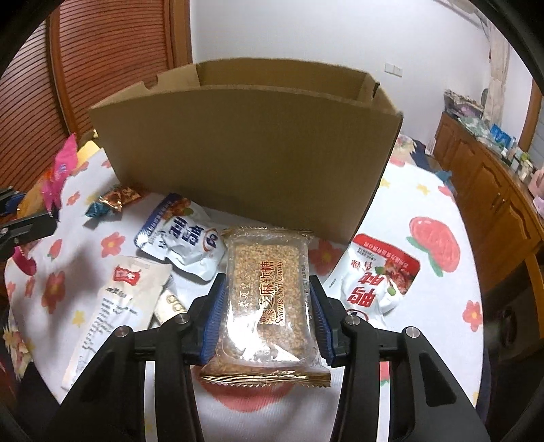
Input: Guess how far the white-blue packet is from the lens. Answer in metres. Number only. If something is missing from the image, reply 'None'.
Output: 0.165
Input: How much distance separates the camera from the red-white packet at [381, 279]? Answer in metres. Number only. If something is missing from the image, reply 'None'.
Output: 0.141
